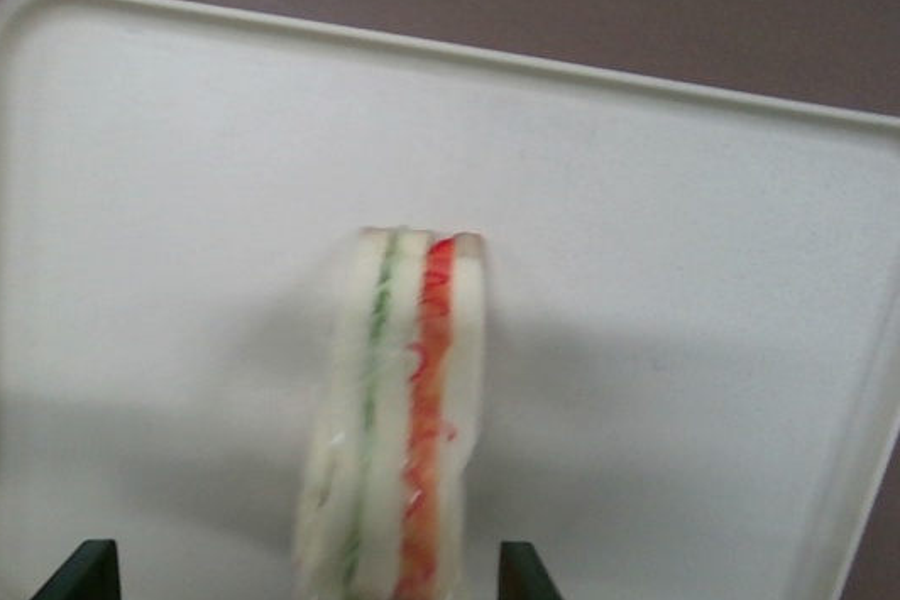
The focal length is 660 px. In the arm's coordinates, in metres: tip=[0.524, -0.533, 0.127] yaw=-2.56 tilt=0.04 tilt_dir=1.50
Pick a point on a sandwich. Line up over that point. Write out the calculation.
Sandwich: pixel (396, 443)
Where the gripper would land: (331, 454)
Error right in the picture ≈ 0.022 m
Error up in the picture ≈ 0.005 m
Picture right, in the arm's axes = (cos(yaw), sin(yaw)) = (cos(-2.56), sin(-2.56)) = (-0.836, -0.549)
Picture up, in the arm's axes = (-sin(yaw), cos(yaw)) = (0.549, -0.836)
Move = error right × picture right + error up × picture up = 0.022 × (-0.836, -0.549) + 0.005 × (0.549, -0.836) = (-0.016, -0.016) m
Target = tip + move = (0.524, -0.533) + (-0.016, -0.016) = (0.508, -0.549) m
Distance to move = √((-0.016)² + (-0.016)²) = 0.023 m
Lined up already (within 0.02 m)? 0.023 ≥ 0.02, so no
